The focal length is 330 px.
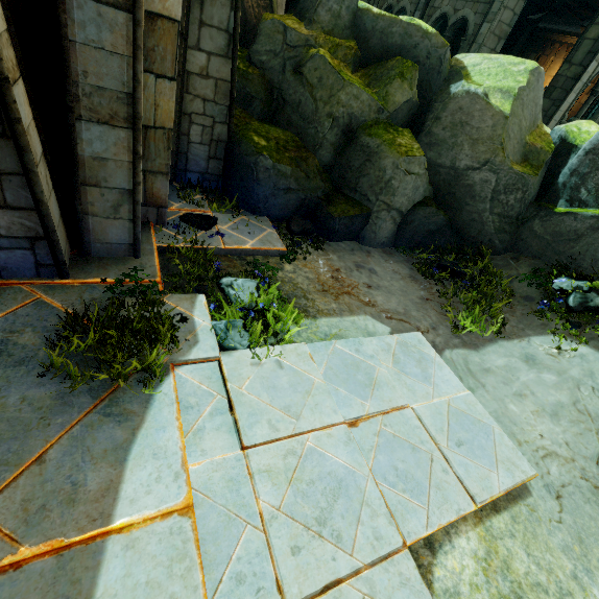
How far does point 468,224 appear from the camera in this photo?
24.1ft

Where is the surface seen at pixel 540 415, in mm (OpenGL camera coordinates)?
(3480, -1670, -4843)

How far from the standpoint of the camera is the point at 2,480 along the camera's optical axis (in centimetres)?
248

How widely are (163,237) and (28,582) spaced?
13.8ft

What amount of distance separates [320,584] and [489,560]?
1.84 metres

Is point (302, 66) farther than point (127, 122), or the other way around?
point (302, 66)

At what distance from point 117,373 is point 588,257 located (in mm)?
7845

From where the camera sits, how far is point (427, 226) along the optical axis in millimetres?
7563

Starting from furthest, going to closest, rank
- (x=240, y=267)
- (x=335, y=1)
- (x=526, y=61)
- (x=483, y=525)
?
(x=526, y=61) > (x=335, y=1) > (x=240, y=267) > (x=483, y=525)

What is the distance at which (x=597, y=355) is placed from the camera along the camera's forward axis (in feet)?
17.6

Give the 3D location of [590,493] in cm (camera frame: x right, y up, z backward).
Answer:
(355, -235, -412)

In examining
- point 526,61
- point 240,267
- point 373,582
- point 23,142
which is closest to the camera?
point 373,582

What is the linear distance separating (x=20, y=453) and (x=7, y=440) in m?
0.15

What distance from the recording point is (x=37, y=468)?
2.59 meters

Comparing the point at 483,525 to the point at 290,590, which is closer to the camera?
the point at 290,590

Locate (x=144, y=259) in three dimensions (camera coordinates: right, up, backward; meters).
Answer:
(-2.17, 0.57, -4.70)

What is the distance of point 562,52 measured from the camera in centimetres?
1884

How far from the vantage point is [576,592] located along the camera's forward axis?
3.28 meters

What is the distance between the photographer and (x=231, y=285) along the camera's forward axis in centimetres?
487

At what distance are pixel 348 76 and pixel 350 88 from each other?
0.38 meters

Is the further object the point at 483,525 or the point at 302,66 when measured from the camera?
the point at 302,66

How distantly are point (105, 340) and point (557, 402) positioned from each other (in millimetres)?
6136

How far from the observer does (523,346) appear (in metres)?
5.68
